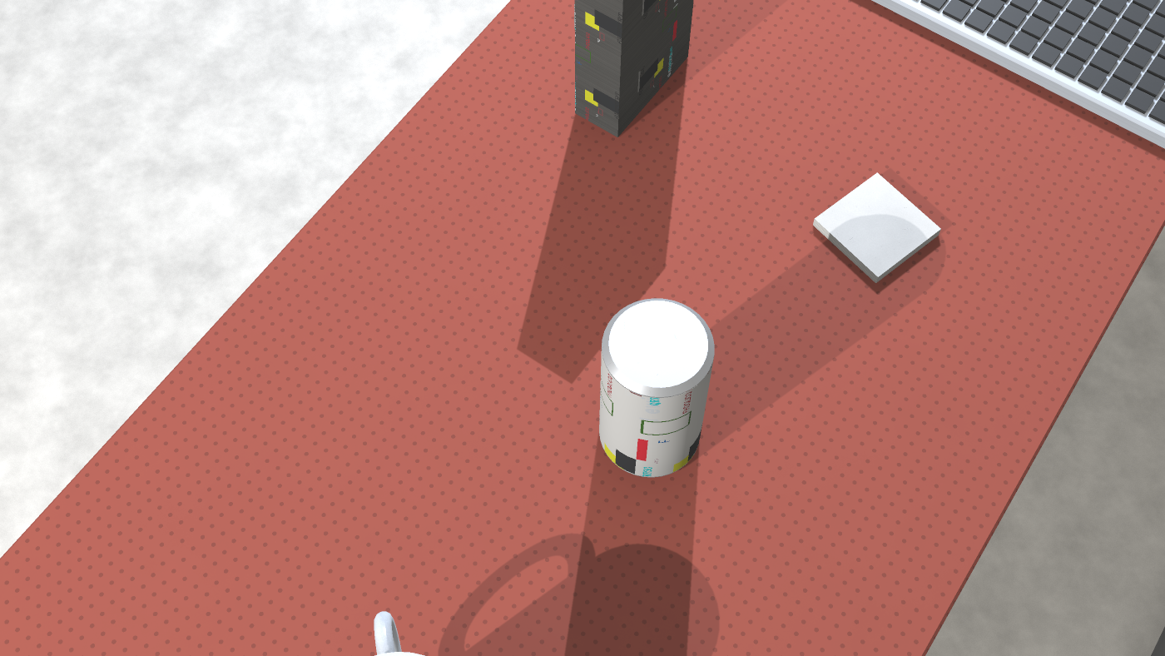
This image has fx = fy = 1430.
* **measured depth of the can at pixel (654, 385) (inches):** 32.1
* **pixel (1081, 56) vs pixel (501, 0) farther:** pixel (501, 0)
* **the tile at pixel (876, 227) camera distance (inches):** 39.6
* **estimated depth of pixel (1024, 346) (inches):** 38.2
